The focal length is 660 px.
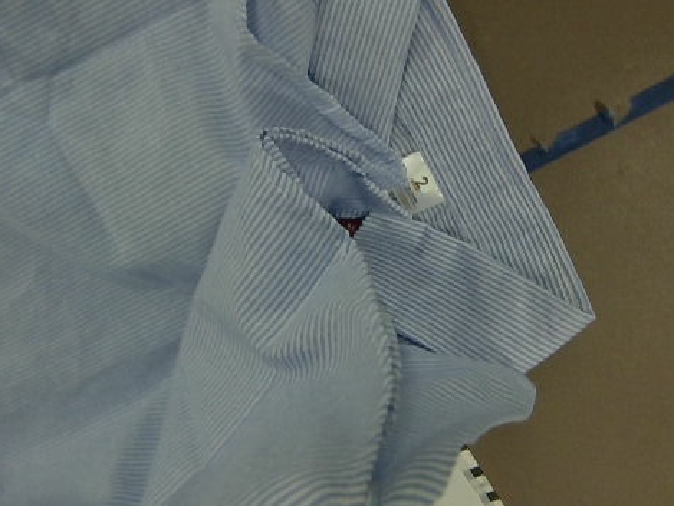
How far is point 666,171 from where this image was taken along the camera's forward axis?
0.30 m

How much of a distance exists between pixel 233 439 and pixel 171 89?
14.5cm

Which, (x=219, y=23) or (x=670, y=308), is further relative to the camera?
(x=670, y=308)

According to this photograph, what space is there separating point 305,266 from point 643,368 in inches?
7.77

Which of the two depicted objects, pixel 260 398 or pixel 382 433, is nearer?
pixel 382 433

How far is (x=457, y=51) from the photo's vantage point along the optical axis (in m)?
0.27

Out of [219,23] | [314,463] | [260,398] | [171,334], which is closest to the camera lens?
[314,463]

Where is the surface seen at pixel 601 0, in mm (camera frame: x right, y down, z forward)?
(107, -102, 270)

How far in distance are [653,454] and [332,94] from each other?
252mm

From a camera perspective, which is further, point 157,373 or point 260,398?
point 157,373

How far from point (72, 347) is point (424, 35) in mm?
222

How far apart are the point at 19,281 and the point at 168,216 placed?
9.2cm

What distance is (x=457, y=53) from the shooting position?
27.5 cm

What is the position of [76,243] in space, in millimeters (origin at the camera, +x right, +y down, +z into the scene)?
(-120, -4, 299)

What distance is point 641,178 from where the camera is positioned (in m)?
0.30

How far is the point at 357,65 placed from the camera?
275mm

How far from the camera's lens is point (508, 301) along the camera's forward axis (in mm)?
300

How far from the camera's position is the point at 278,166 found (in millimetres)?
234

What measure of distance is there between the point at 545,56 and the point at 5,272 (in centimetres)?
26.6

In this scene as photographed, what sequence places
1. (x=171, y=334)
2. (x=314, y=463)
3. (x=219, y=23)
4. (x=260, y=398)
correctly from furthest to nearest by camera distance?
(x=171, y=334) → (x=219, y=23) → (x=260, y=398) → (x=314, y=463)

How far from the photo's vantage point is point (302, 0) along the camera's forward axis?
0.876 ft

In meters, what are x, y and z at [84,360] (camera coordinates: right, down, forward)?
(-0.126, 0.053, 0.327)

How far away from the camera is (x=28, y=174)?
11.38 inches
